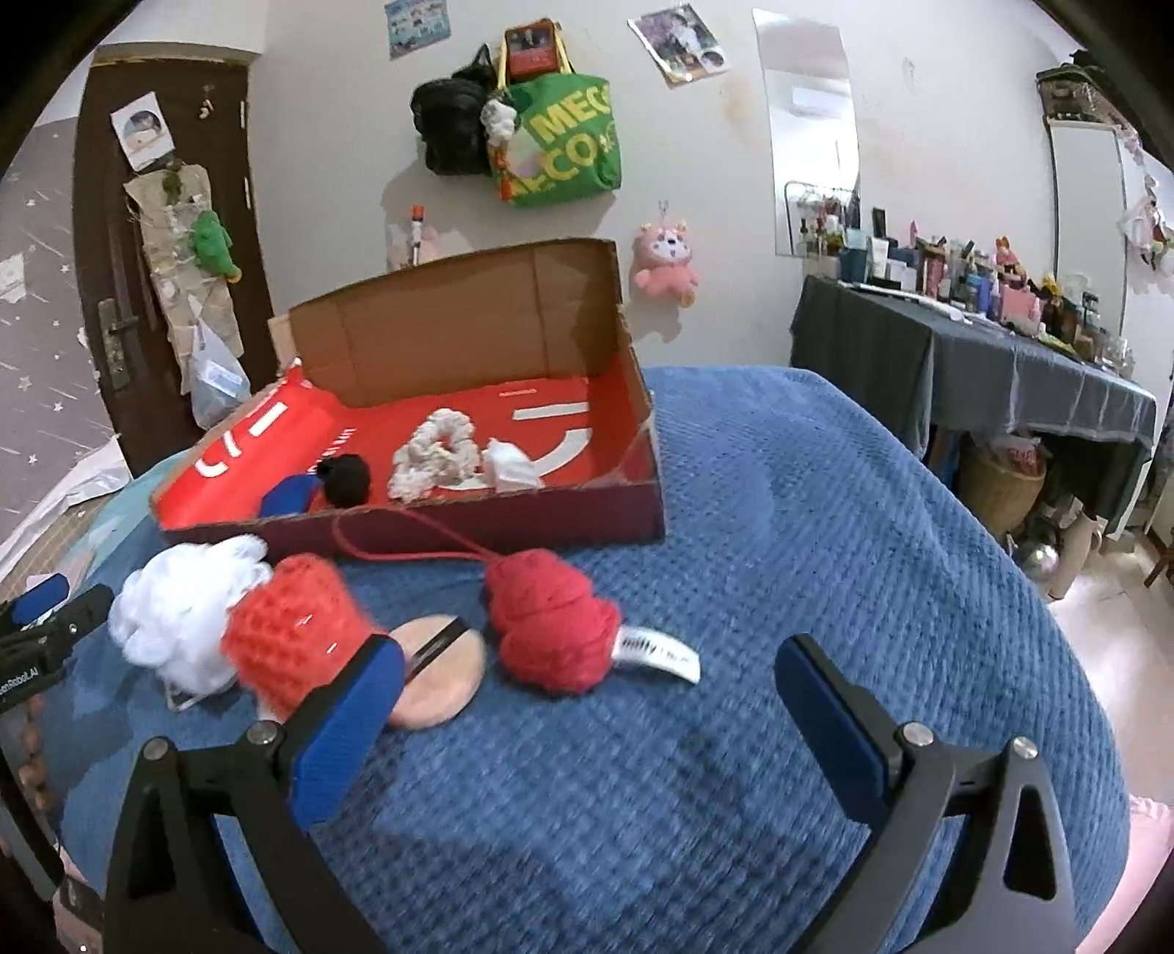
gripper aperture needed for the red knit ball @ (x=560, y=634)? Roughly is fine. approx. 0.05 m
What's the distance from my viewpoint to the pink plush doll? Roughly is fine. approx. 1.05 m
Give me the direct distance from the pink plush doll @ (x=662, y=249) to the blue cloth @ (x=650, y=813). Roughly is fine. approx. 1.24 m
